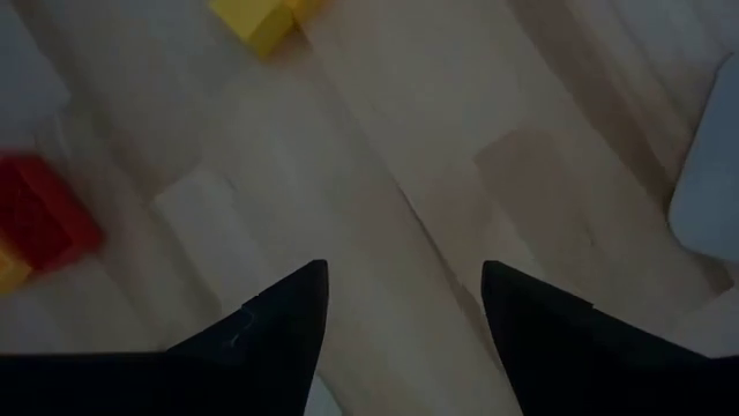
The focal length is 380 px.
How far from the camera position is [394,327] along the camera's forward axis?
0.230 metres

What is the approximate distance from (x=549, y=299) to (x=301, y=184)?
17.3 cm

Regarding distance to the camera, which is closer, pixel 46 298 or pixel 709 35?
pixel 709 35

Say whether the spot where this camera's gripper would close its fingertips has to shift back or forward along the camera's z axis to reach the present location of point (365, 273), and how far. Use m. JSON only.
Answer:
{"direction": "forward", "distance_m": 0.120}

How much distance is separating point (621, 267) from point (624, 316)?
3.0 centimetres

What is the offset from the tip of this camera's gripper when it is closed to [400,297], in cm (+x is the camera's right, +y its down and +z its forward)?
(0.6, 3.5, 12.0)

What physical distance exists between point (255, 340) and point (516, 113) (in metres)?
0.206

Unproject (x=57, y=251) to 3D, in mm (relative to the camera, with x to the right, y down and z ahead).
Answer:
(-179, 23, 210)

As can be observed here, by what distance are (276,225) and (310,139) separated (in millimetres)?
56

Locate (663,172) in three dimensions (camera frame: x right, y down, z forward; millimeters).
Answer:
(172, -22, 220)

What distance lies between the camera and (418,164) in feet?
0.736

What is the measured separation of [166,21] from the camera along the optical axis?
0.224 metres

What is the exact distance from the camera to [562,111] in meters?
0.220

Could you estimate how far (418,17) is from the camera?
0.720ft

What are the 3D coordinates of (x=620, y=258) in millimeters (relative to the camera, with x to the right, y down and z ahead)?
(149, 29, 224)

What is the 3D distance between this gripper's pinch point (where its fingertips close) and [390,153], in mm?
127

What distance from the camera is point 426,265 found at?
228mm

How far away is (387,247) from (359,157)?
57mm

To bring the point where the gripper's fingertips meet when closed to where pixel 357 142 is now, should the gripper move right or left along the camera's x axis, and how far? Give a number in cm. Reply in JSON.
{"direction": "left", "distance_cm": 2.0}

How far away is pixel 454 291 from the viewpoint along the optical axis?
0.749 ft

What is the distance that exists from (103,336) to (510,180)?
0.896ft

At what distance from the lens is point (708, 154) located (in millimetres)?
207

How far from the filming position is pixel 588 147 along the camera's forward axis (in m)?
0.221
